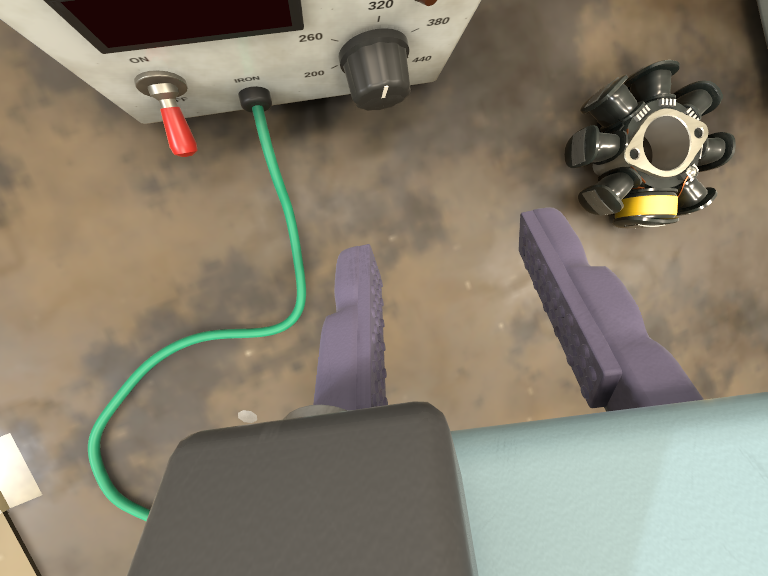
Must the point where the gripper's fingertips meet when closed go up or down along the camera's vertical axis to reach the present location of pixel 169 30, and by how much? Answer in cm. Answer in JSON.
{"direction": "up", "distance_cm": 7.1}

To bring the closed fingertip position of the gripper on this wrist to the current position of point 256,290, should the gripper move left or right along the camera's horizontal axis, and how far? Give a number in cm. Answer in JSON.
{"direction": "left", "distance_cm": 6.7}

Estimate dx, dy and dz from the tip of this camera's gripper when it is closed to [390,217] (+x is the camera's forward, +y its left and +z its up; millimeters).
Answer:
(81, -6, 30)

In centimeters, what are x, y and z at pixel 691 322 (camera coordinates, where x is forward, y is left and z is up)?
(23.2, -20.0, -2.2)

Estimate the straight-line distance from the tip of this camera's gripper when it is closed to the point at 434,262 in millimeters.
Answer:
92

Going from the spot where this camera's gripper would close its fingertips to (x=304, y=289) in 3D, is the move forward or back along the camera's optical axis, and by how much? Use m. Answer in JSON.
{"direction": "forward", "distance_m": 0.073}

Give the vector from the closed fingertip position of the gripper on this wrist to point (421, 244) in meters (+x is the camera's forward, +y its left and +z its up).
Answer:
(0.085, -0.023, 0.016)

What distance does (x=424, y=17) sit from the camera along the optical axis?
0.133 meters

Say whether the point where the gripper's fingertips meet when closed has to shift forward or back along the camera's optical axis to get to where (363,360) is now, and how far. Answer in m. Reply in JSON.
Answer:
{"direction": "back", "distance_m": 0.035}

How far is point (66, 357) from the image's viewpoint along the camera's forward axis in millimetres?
181

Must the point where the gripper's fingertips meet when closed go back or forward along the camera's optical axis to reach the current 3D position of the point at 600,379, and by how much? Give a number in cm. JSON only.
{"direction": "back", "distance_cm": 4.8}

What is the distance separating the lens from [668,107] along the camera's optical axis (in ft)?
0.637

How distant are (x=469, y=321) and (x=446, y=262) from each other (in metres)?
0.038

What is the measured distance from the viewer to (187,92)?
15.1 cm

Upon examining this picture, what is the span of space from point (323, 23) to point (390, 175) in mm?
83

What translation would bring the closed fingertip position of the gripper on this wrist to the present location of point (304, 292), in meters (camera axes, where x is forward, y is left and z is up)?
(0.073, 0.041, -0.011)

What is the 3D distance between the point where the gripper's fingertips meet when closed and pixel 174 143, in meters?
0.100

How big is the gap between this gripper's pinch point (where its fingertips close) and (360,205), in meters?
0.087

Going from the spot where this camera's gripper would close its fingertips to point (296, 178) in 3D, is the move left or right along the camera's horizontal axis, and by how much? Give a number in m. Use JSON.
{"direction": "left", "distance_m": 0.045}

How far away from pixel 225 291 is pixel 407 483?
18.1cm
